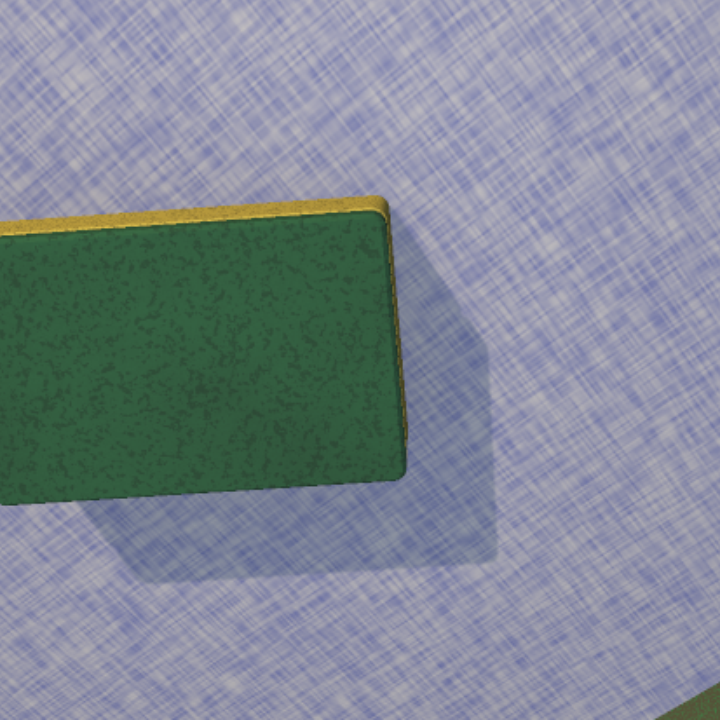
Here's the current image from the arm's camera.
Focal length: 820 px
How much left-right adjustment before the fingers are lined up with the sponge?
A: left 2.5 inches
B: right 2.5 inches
A: left 2.5 inches
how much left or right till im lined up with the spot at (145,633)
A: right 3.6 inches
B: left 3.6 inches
B: left 3.6 inches
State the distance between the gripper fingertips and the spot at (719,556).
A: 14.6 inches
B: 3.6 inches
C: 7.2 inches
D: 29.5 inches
C: 7.2 inches
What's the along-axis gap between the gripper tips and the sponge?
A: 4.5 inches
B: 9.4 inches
A: 4.5 inches
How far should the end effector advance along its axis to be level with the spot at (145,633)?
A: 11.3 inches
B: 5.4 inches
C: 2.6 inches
B: 5.4 inches
